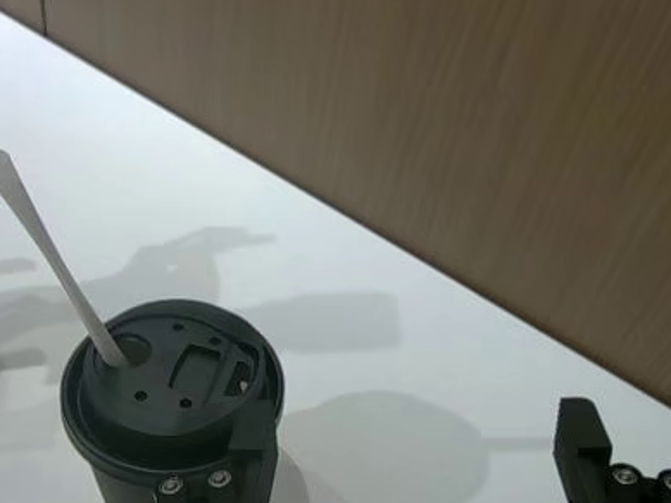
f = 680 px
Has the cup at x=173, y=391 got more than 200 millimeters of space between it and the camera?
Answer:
Yes.
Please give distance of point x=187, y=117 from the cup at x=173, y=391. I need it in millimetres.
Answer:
401 millimeters.
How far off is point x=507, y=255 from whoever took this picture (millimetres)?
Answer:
480 millimeters.
